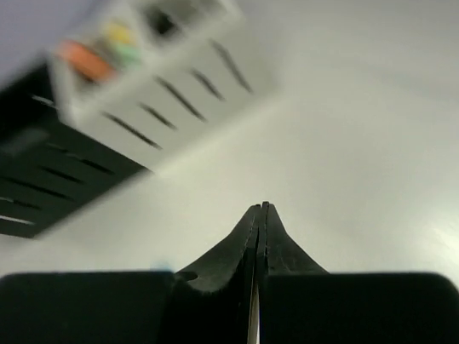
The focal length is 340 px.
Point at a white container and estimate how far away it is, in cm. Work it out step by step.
Position in the image: (197, 74)
Opposite edges: (68, 125), (240, 13)
Span in pixels = sqrt((240 - 68)**2 + (125 - 13)**2) = 205 px
Real span ~ 18.9 cm
Depth = focal length * real span / span in pixels = 340 * 18.9 / 205 = 31.3 cm
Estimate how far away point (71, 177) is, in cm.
37.3
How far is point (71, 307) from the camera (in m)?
0.032
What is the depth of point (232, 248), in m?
0.095
